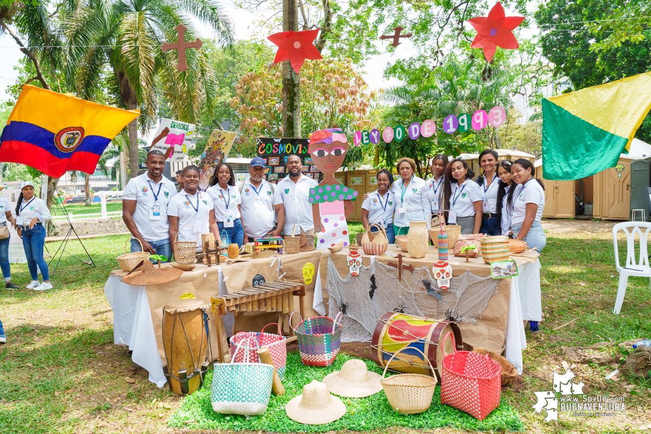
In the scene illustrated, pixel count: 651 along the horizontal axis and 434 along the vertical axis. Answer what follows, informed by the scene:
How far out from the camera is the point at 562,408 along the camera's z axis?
9.04ft

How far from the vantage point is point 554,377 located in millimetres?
2902

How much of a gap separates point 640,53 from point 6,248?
53.5ft

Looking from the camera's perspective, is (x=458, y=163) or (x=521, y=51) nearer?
(x=458, y=163)

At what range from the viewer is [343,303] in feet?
13.8

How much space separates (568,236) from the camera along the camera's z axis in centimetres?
1014

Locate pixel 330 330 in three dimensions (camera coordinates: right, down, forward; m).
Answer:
(0.05, 1.02, 3.74)

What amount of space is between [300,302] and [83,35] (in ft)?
35.7

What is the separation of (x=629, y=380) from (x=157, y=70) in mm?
12918

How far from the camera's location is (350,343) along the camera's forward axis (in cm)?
403

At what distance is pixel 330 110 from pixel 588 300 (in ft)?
34.5

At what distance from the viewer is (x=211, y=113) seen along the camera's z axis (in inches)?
512

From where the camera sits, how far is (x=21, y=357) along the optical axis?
393cm

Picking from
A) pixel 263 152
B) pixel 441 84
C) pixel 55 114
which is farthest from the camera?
pixel 441 84

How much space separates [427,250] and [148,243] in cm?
278

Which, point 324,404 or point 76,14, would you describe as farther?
point 76,14

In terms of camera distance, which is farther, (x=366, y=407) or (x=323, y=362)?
(x=323, y=362)

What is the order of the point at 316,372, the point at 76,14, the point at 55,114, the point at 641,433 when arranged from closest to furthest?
the point at 641,433 < the point at 316,372 < the point at 55,114 < the point at 76,14

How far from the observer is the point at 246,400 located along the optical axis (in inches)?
106

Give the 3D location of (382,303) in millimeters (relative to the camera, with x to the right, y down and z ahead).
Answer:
(541, 817, 3896)

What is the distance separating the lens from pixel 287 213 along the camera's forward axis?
491 centimetres

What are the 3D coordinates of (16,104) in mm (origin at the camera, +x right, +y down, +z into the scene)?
(-2952, -1076, 3941)

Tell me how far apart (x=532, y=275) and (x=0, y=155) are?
5.22 m
